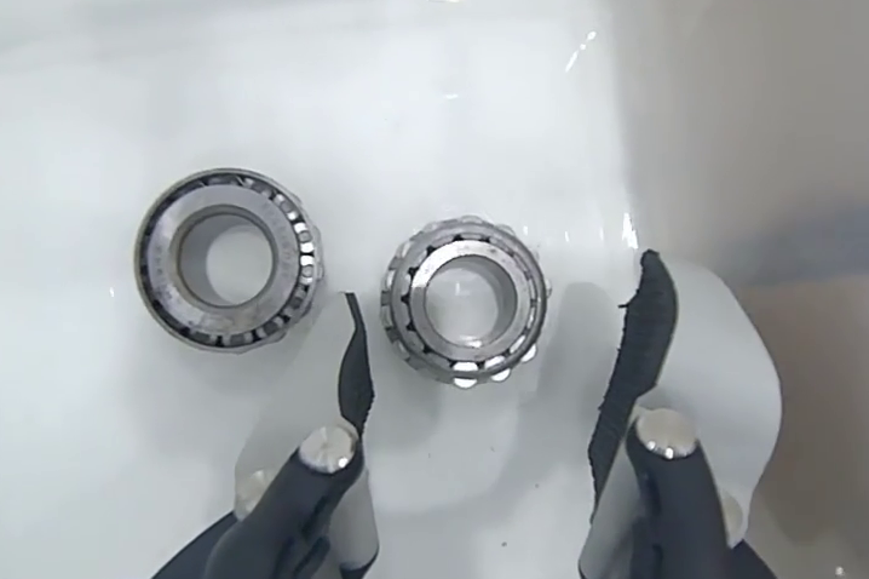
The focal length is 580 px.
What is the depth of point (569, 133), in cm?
13.9
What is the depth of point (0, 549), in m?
0.133
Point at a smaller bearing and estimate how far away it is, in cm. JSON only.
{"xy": [465, 298], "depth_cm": 13.2}
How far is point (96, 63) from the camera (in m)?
0.135
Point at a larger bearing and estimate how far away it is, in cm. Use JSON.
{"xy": [225, 275], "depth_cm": 12.7}
